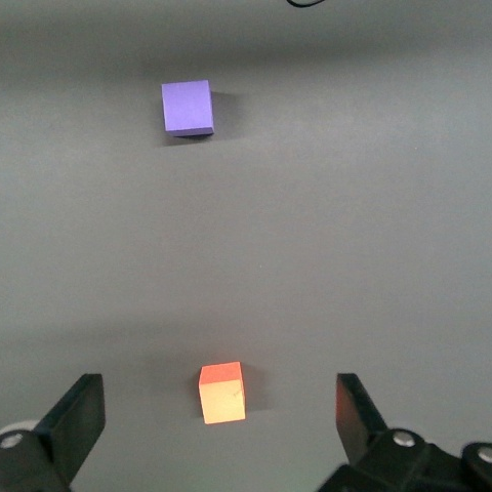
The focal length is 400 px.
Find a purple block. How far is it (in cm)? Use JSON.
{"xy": [187, 99], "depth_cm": 52.0}
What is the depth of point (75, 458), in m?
0.12
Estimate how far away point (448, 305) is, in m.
0.62
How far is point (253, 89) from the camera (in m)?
0.57
